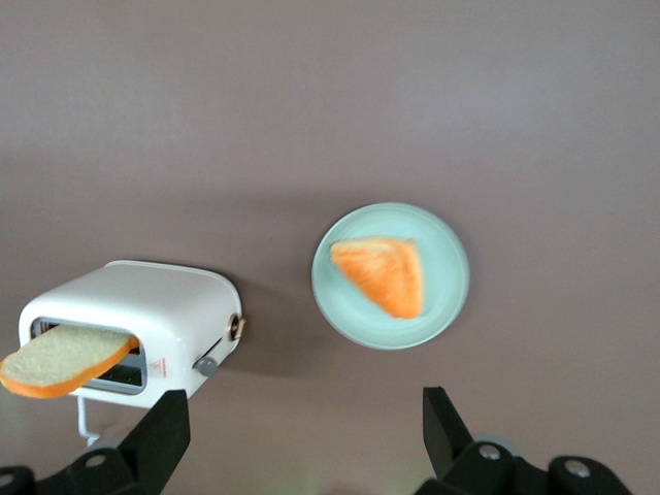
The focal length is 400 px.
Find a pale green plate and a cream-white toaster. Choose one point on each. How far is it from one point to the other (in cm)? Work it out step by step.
Pale green plate: pixel (443, 309), depth ≈ 53.4 cm
Cream-white toaster: pixel (154, 305), depth ≈ 46.3 cm
Difference across the image ≈ 35.8 cm
Depth difference = 53.4 - 46.3 = 7.1 cm
Straight-line distance = √(difference across the image² + depth difference²) = √(35.8² + 7.1²) = 36.5 cm
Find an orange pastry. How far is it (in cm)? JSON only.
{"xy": [381, 272], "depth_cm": 50.1}
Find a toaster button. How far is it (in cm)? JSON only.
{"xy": [205, 365], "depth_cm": 45.6}
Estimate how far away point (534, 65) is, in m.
0.454
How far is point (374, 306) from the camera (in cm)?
55.1
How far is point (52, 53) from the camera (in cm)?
54.8
